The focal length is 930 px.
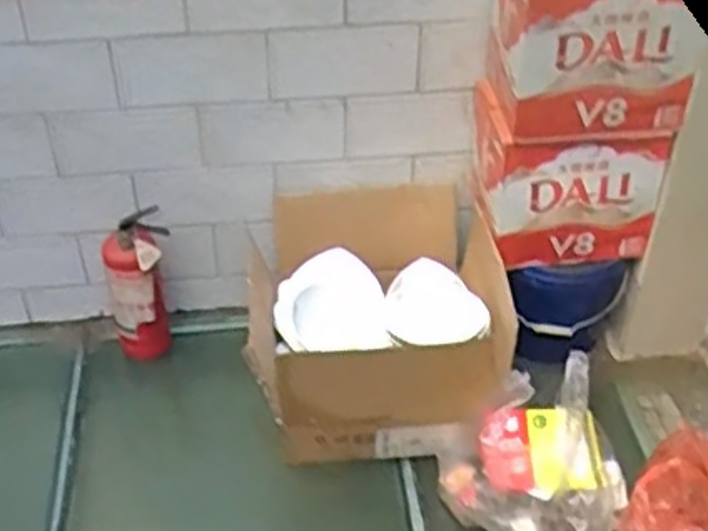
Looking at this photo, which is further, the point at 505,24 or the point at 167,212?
the point at 167,212

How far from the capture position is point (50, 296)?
6.731 ft

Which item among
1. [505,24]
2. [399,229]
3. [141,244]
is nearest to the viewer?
[505,24]

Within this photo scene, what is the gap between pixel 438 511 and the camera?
1744 mm

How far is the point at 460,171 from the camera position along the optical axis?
196.0cm

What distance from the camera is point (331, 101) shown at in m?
1.848

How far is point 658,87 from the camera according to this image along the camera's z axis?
1626 millimetres

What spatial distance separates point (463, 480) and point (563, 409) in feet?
0.752

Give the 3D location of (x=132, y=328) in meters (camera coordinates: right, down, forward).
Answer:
(-0.472, 0.134, 1.976)

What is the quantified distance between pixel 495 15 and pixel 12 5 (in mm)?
856

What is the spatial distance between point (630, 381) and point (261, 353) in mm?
819

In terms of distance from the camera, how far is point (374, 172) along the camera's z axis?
1.959 m

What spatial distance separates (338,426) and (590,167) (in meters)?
0.669

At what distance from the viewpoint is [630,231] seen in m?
1.843

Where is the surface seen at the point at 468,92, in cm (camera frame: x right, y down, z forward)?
(22.7, -34.4, 187.1)

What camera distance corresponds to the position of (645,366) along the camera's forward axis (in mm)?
1977

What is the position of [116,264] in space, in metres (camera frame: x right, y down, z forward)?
(-0.469, -0.002, 1.827)

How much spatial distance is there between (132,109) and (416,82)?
21.82 inches

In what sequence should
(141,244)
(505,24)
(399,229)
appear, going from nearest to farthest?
1. (505,24)
2. (141,244)
3. (399,229)

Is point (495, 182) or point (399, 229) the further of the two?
point (399, 229)

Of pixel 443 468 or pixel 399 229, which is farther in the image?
pixel 399 229

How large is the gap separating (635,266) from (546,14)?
606 mm

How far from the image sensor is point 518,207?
1760mm
